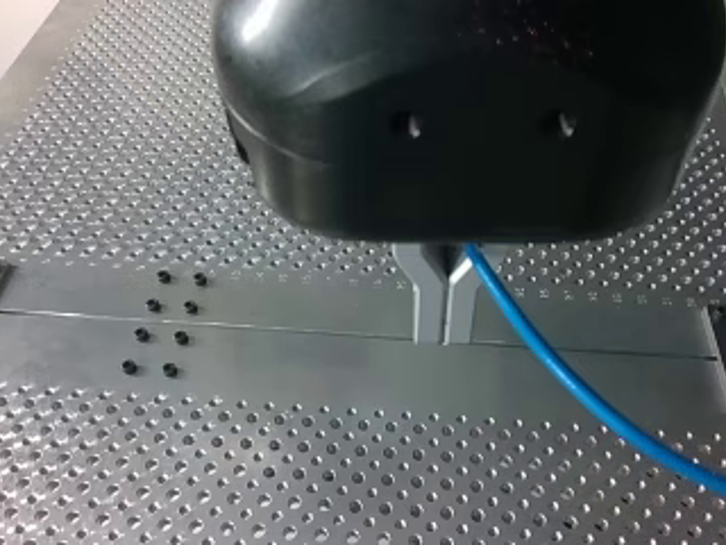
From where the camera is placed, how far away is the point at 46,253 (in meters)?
0.606

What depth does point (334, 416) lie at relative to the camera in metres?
0.495

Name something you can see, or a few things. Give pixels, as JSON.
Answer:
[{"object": "cable", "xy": [586, 398]}]

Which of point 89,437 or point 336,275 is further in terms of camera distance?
point 336,275

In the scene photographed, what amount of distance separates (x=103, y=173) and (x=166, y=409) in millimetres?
280

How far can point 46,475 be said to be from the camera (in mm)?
467

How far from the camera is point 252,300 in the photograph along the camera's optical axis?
1.861 feet

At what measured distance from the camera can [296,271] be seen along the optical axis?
0.589 metres

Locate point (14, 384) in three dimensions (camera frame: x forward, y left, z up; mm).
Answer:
(516, 254, -82)

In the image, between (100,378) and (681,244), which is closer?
(100,378)

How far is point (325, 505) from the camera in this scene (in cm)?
45.5

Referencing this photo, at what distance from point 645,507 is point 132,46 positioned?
0.726 m

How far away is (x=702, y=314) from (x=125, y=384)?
17.96 inches

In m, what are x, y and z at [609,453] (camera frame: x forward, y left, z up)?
(0.474, -0.173, -0.127)

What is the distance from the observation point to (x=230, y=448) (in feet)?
1.572

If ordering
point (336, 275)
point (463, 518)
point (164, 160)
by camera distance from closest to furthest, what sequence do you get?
point (463, 518), point (336, 275), point (164, 160)

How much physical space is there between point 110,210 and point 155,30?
0.314 m

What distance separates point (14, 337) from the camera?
54.6 centimetres
